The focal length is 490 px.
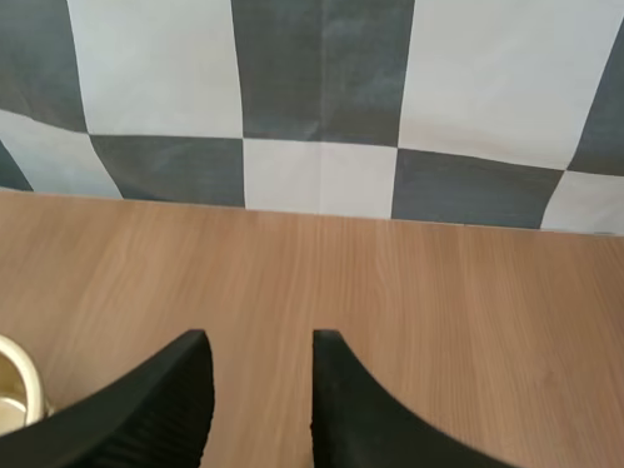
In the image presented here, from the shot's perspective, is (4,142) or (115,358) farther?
(4,142)

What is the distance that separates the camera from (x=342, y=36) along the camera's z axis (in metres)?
0.411

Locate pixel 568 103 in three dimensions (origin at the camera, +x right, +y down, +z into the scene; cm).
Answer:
(21.7, -11.1, 40.1)

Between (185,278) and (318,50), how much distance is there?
0.242 m

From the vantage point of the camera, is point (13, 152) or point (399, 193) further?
point (13, 152)

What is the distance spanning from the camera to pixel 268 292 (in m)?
0.449

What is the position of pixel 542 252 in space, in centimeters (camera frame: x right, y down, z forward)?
(22.8, 1.8, 47.8)

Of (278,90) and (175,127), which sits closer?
(278,90)

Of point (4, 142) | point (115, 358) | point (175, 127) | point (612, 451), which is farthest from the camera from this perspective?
point (4, 142)

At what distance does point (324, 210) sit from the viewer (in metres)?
0.517

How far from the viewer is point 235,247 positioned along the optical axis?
1.599 feet

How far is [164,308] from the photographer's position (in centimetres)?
43.8

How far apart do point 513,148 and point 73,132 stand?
1.440 feet

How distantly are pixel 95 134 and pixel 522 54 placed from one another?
41.2 cm

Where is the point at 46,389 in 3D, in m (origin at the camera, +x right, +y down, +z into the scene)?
(-0.210, 0.123, 0.387)

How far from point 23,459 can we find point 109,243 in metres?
0.465

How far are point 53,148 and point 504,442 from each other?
52.3 cm

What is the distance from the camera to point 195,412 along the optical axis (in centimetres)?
10.6

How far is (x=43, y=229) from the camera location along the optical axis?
50.4 centimetres

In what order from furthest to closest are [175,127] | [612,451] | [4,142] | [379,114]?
[4,142] → [175,127] → [379,114] → [612,451]

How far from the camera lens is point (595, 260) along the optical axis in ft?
1.540

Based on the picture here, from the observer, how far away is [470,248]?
19.01 inches

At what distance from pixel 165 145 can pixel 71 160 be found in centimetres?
12.2
